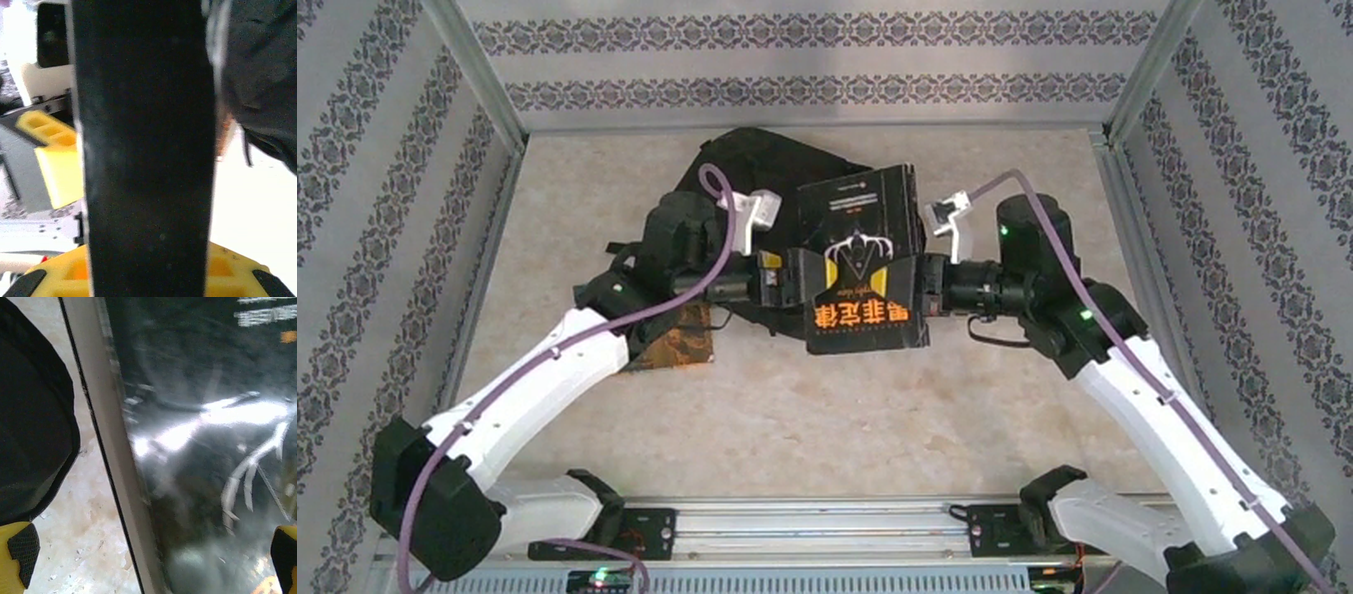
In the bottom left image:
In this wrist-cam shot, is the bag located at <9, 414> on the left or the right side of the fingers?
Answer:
Left
